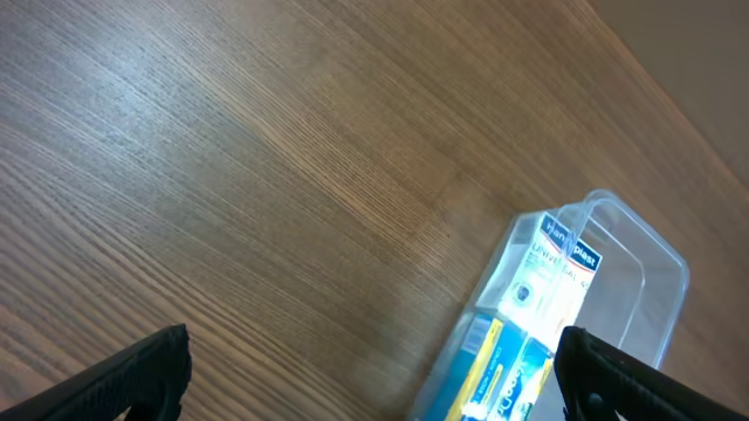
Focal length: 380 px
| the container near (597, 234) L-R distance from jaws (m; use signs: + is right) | 0.252 |
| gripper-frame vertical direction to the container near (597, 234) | down |
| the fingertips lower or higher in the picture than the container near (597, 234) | lower |
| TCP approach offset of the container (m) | 0.304 |
